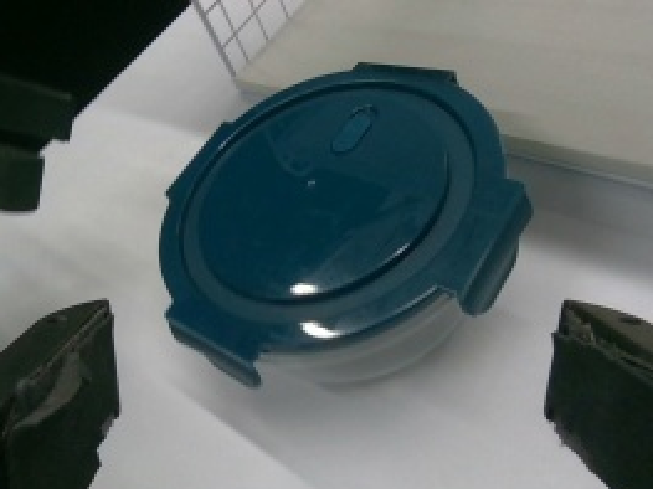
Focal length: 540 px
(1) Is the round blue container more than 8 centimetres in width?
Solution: yes
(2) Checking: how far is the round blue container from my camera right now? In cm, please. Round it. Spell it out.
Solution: twenty centimetres
